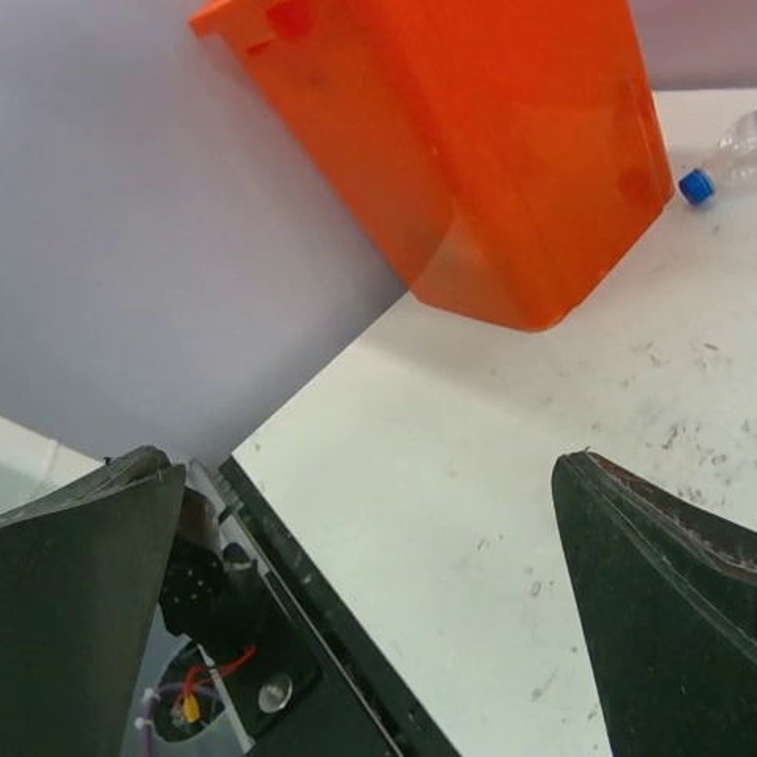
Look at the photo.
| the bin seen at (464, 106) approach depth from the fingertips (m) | 0.404 |
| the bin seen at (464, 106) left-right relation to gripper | right |
